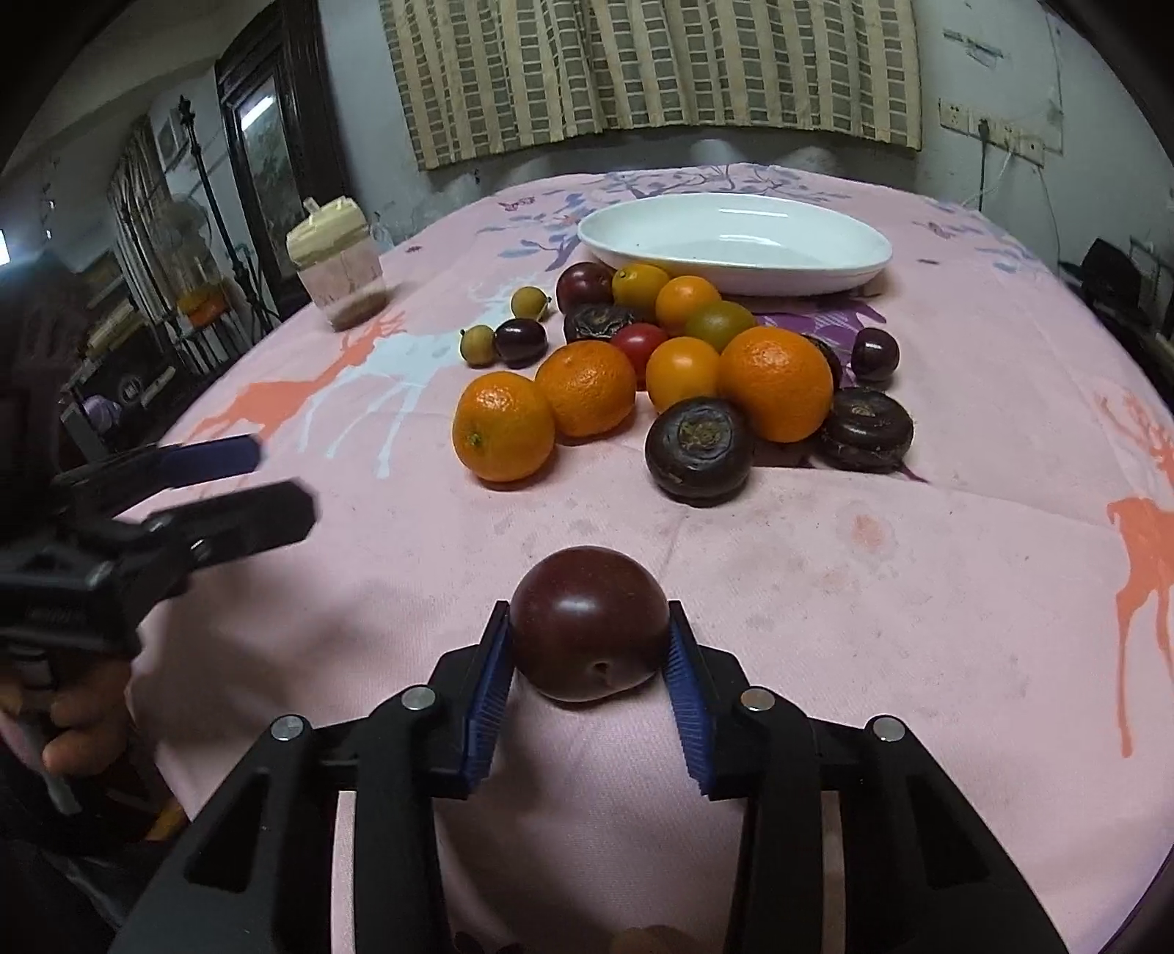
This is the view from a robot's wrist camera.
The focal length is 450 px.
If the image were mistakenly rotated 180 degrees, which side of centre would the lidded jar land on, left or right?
right
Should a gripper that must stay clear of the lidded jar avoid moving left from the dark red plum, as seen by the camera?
yes
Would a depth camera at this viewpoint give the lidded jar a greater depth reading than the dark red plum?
yes
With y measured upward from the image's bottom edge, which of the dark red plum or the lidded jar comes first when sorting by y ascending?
the dark red plum
